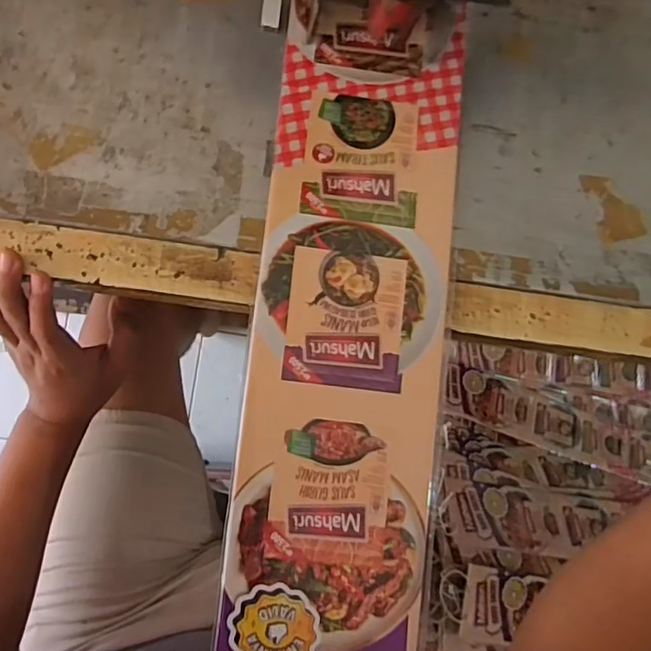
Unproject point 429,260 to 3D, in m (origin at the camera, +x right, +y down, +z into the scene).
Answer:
(0.067, -0.043, 0.380)

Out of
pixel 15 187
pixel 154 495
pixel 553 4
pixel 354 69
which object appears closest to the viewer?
pixel 15 187

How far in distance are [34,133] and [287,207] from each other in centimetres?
17.2

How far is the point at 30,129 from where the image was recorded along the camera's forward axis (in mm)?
343

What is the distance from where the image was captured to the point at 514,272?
0.395 metres

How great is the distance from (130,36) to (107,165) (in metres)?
0.094

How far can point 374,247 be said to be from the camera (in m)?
0.376

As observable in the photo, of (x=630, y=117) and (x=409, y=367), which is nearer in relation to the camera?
(x=409, y=367)

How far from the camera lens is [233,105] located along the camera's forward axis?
37.3cm

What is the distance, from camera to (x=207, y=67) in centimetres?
37.4

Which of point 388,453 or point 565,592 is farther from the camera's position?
point 565,592

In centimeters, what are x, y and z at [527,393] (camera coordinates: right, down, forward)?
(46.6, 16.1, 137.0)

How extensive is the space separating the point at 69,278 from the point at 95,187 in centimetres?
6.2

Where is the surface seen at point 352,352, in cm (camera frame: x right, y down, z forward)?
(1.6, 1.8, 36.4)

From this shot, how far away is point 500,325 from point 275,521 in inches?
7.80

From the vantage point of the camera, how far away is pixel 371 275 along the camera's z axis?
0.373 meters

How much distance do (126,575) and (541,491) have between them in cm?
96.2

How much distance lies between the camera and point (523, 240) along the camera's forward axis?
40.1cm

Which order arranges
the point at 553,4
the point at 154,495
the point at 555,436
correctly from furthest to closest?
the point at 555,436 → the point at 154,495 → the point at 553,4

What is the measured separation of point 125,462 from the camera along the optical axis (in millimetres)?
527

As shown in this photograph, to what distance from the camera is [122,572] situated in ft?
1.654

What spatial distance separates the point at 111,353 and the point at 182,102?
0.200 m

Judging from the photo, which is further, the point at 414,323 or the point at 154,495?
the point at 154,495
